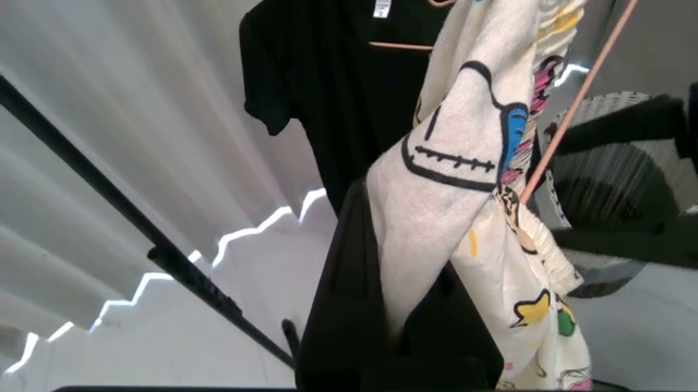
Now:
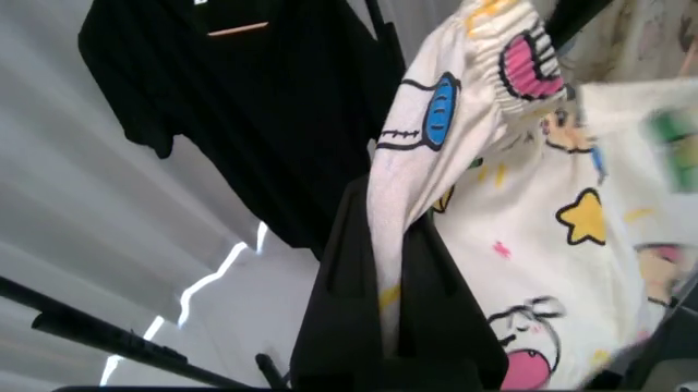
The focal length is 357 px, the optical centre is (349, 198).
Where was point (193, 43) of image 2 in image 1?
[351, 46]
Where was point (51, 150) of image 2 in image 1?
[154, 85]
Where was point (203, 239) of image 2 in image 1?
[255, 195]
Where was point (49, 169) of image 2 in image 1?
[147, 101]
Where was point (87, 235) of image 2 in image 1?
[160, 167]
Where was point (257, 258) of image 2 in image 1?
[296, 226]
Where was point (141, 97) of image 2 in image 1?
[277, 75]
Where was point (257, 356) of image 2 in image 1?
[284, 321]
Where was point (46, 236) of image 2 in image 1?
[128, 160]
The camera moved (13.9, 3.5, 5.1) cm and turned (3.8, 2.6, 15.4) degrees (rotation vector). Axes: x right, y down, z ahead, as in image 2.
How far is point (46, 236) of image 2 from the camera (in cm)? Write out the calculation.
Same point in image 1: (128, 160)
Lens distortion: too large to triangulate
Estimated depth ≈ 98.7 cm
